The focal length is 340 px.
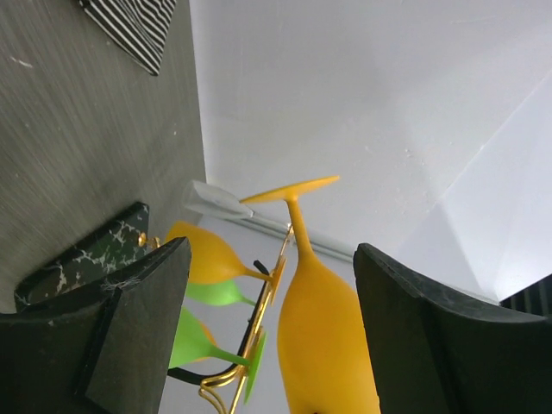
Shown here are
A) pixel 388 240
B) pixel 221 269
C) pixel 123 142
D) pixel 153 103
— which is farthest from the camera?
pixel 388 240

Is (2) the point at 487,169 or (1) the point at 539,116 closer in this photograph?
(1) the point at 539,116

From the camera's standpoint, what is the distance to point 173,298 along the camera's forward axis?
126 millimetres

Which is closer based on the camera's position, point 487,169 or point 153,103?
point 153,103

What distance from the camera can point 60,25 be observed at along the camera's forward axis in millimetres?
343

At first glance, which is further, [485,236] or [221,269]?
[485,236]

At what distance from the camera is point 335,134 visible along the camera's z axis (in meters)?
0.722

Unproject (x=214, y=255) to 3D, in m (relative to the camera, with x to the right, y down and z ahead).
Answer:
(-0.084, 0.064, 0.462)

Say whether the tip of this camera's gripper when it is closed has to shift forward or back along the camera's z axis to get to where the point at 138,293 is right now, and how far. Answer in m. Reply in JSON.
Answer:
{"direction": "back", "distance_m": 0.057}

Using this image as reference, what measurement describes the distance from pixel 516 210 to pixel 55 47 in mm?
857

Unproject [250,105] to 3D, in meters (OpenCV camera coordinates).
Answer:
(-0.055, -0.223, 0.733)

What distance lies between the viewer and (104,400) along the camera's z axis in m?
0.078

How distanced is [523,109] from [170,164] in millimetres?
653

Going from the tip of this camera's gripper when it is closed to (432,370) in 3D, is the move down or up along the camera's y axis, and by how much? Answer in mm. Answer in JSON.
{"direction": "down", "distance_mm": 20}

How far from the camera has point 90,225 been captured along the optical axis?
504mm

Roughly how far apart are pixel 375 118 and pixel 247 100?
0.883 feet

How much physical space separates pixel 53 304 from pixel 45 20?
0.368 metres

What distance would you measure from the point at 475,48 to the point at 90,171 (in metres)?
0.596

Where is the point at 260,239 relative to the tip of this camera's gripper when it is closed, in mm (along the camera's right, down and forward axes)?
(-46, 80, 928)

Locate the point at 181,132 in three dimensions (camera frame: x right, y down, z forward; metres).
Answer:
(-0.196, -0.158, 0.701)

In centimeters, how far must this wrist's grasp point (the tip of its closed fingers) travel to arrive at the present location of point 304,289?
11.4

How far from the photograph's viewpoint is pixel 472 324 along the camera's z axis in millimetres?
62

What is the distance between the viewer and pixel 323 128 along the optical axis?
0.722m

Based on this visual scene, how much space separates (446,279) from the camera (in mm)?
1005

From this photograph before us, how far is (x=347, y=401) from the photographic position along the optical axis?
0.214m

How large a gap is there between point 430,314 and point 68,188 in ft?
1.541

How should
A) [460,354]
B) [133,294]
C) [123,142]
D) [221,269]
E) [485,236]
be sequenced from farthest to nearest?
[485,236] > [123,142] > [221,269] > [133,294] > [460,354]
